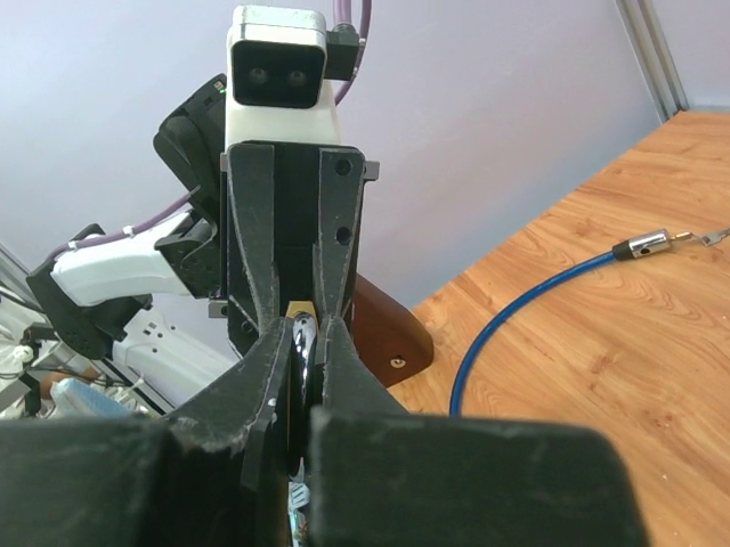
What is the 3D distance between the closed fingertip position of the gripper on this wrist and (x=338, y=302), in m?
0.061

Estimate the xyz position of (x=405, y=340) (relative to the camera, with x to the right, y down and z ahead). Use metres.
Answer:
(0.054, 0.093, 0.691)

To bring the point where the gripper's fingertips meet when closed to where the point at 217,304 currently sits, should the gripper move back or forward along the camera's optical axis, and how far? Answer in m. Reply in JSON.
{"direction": "forward", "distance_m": 0.108}

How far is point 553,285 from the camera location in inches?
27.08

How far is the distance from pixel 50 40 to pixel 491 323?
71.4 centimetres

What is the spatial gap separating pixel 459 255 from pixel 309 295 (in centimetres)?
66.8

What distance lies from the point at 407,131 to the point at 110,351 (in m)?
0.543

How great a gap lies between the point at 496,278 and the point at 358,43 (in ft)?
1.958

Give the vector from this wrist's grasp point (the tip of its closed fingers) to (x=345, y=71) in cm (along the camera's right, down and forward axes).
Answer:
(1.0, -11.3, 8.3)

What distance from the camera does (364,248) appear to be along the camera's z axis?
33.11 inches

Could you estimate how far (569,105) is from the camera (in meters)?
0.842

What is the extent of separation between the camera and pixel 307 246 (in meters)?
0.242

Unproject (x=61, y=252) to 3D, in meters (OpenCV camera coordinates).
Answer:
(-0.302, -0.021, 0.459)

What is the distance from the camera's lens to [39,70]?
0.630 m

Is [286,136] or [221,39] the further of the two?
[221,39]

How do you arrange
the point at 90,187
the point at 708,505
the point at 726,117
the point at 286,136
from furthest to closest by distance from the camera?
the point at 726,117, the point at 90,187, the point at 708,505, the point at 286,136

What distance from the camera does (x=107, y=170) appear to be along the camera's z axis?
27.44 inches

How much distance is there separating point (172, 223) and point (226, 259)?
183mm

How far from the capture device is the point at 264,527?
2.56 inches

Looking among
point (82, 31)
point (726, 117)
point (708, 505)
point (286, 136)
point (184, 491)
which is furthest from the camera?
point (726, 117)

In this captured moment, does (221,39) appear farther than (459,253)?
No

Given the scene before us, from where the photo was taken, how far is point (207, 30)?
668 millimetres

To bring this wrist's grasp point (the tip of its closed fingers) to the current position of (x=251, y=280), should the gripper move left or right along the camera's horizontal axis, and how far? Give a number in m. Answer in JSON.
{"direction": "left", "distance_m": 0.029}

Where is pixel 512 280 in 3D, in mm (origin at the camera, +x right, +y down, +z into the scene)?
(217, 11, 748)

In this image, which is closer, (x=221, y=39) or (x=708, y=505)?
(x=708, y=505)

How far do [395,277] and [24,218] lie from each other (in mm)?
599

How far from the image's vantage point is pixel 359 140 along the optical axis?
0.776 meters
